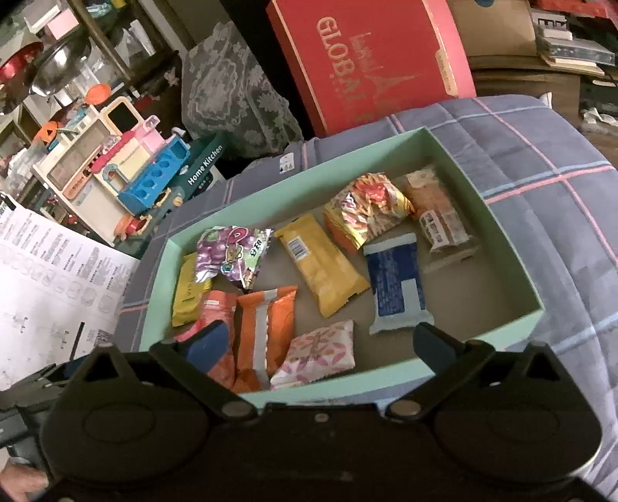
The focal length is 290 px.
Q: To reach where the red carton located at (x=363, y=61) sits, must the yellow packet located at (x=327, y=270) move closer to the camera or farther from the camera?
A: farther
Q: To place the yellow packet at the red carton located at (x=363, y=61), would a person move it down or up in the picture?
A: up
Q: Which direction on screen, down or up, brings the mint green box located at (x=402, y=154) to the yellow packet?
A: down
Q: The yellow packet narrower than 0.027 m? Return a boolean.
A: False
